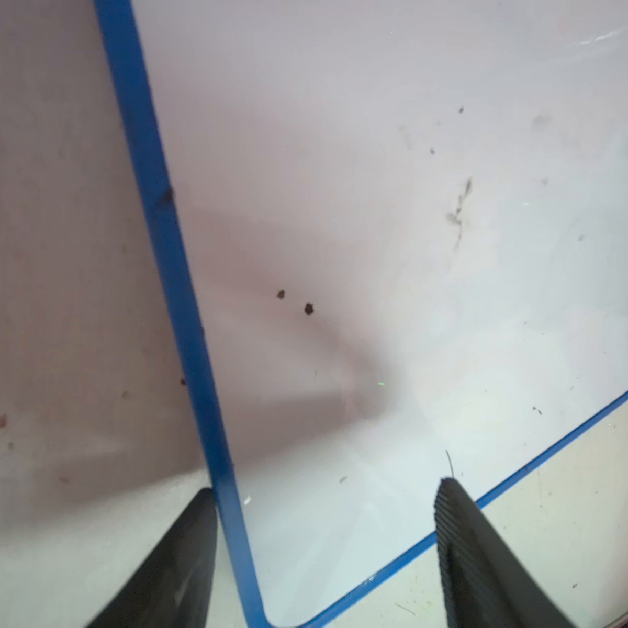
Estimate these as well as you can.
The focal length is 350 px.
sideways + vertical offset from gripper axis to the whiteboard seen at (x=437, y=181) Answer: Right by 0.039 metres; up by 0.072 metres
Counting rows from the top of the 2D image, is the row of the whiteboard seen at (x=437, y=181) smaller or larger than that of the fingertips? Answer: Smaller
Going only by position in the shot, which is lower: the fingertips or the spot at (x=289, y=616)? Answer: The spot at (x=289, y=616)
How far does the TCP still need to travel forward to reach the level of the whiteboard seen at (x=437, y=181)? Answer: 0.054 metres
